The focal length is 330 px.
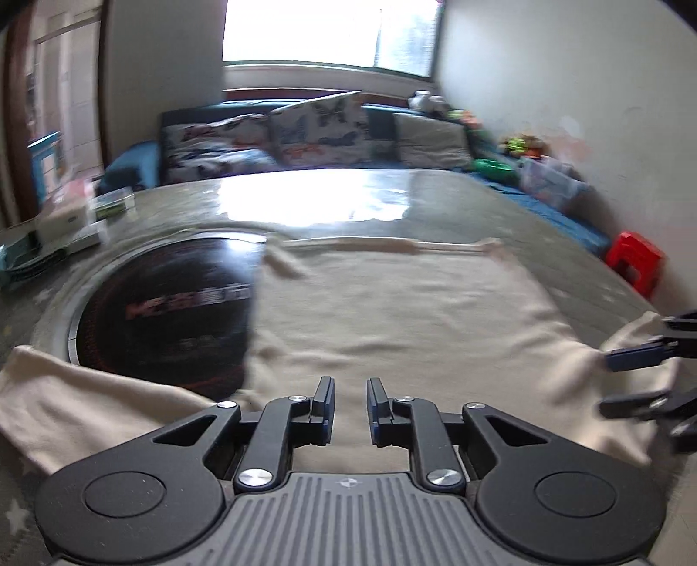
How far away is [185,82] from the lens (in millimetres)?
1423

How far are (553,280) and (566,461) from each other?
0.368m

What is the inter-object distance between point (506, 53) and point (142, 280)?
9.698 feet

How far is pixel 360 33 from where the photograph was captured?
2170 mm

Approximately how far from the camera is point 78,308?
22.6 centimetres

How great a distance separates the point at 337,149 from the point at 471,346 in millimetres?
1881

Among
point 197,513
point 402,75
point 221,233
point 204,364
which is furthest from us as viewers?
point 402,75

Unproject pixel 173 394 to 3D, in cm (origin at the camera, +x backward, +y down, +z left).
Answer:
(-17.2, 5.4, 10.8)

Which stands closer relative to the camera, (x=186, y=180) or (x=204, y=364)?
(x=204, y=364)

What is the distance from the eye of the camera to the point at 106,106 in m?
1.252

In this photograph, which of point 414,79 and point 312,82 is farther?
point 414,79

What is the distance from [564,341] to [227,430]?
290mm

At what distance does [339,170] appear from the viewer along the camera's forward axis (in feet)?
1.919

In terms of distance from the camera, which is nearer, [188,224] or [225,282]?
[225,282]

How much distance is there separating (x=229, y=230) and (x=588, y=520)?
0.393 m

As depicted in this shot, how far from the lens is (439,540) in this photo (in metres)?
0.042

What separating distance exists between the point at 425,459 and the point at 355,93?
2.203m

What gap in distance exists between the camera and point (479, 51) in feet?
6.630

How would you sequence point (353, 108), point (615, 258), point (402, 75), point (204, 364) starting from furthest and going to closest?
1. point (402, 75)
2. point (353, 108)
3. point (615, 258)
4. point (204, 364)

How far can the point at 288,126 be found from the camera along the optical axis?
5.548ft

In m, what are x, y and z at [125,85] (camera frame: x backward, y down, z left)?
(-1.238, -1.328, 1.345)

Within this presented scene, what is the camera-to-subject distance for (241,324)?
0.241 m

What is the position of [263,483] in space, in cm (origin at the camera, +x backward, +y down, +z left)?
(-5.8, 3.7, 1.8)
